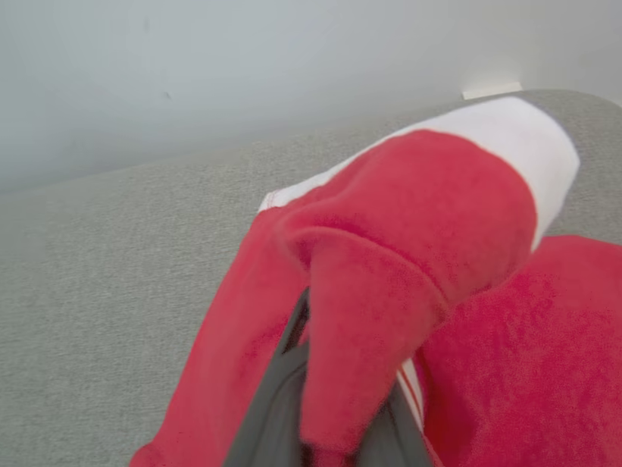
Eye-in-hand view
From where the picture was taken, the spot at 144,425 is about 0.208 metres away.
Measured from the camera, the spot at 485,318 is 0.182 metres away.
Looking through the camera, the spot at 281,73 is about 0.488 metres away.
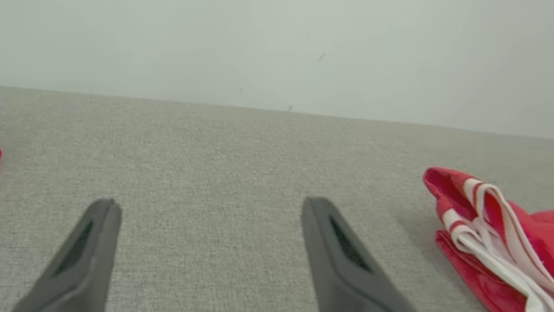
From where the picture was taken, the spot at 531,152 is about 0.471 metres away.
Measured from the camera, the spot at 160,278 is 0.229 metres away.
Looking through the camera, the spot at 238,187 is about 0.312 metres away.
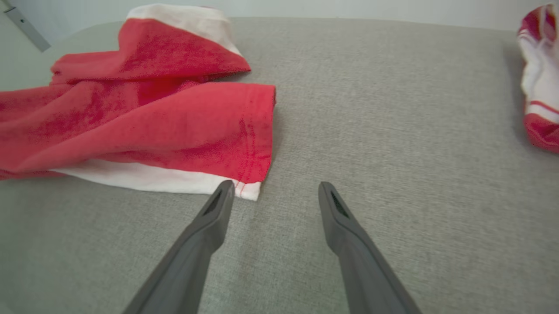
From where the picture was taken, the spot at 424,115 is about 0.179 metres away.
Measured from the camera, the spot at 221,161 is 0.158 metres away.
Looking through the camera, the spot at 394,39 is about 0.251 metres away.
